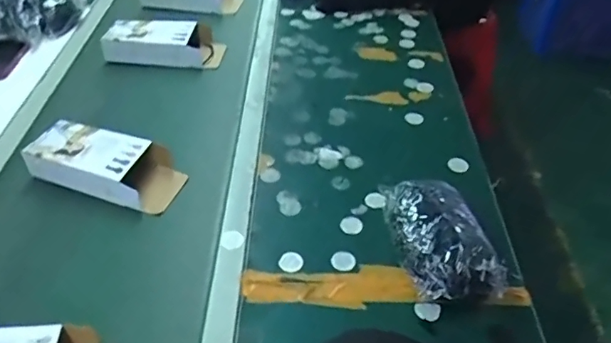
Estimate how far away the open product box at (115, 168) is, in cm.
83.3
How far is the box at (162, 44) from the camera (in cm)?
111.1
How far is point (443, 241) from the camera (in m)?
0.686
